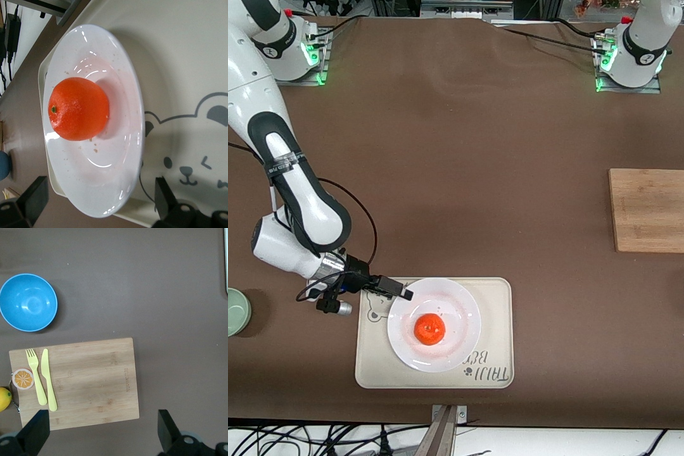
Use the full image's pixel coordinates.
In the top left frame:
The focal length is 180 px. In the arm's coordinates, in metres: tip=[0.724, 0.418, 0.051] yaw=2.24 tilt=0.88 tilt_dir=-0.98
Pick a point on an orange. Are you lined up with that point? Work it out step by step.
Orange: at (78, 108)
Where the gripper would land if it went straight down: (127, 173)
Error right in the picture ≈ -0.037 m
Error up in the picture ≈ 0.064 m
Picture right, in the arm's axes = (cos(yaw), sin(yaw)) = (cos(2.24), sin(2.24)) = (-0.620, 0.784)
Picture up, in the arm's axes = (-sin(yaw), cos(yaw)) = (-0.784, -0.620)
Move = error right × picture right + error up × picture up = -0.037 × (-0.620, 0.784) + 0.064 × (-0.784, -0.620) = (-0.027, -0.069) m
Target = tip + move = (0.724, 0.418) + (-0.027, -0.069) = (0.697, 0.349) m
Length of the move = √((-0.027)² + (-0.069)²) = 0.074 m
Lined up (within 0.02 m)? 0.074 ≥ 0.02, so no
